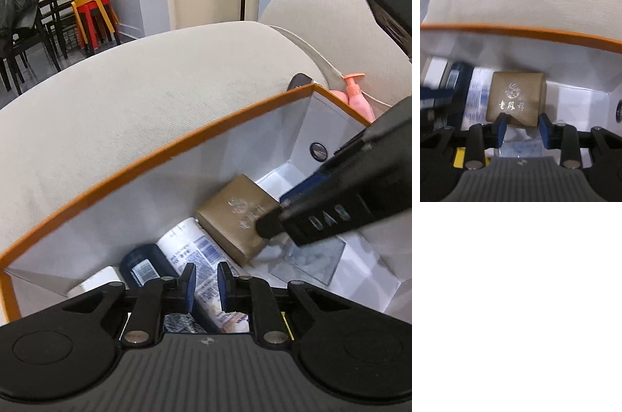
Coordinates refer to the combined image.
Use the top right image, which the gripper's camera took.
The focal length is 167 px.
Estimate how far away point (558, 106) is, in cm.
20.6
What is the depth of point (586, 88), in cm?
20.6
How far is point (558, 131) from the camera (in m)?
0.095
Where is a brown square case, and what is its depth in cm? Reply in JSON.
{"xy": [516, 98], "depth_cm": 17.0}
